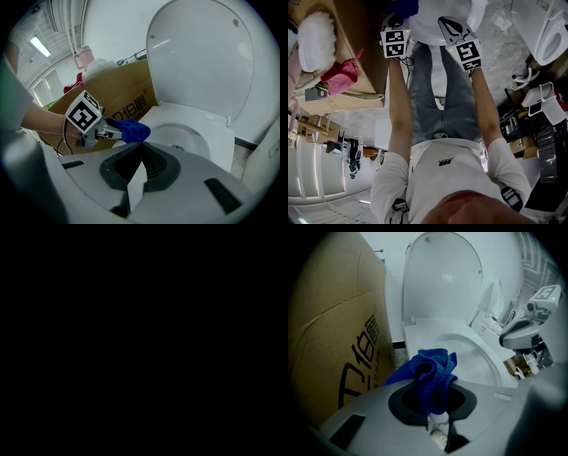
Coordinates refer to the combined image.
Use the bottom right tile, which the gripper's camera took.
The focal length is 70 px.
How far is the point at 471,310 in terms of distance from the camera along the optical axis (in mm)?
312

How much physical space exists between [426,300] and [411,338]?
0.483ft

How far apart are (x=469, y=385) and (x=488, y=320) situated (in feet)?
2.690

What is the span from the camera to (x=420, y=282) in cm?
16.3

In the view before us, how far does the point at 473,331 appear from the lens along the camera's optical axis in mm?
322

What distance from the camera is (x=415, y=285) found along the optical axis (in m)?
0.163

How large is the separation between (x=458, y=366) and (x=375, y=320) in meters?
0.442

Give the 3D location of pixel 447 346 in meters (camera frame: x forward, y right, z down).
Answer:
(0.372, 0.107, 0.014)

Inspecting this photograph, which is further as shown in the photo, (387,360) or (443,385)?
(387,360)

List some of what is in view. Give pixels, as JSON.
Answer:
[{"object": "tall cardboard box", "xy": [336, 341]}, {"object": "bunched blue cloth", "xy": [432, 370]}]

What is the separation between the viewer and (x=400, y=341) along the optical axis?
58.2 cm

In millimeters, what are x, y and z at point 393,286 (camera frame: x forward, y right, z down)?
(287, -209, -338)

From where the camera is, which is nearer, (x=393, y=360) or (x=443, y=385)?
(x=443, y=385)

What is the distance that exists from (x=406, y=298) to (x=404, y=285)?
0.040 m

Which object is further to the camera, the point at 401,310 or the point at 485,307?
the point at 485,307

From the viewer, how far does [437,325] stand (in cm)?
25.4

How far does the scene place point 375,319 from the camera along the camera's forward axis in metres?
0.187

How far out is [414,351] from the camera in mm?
158
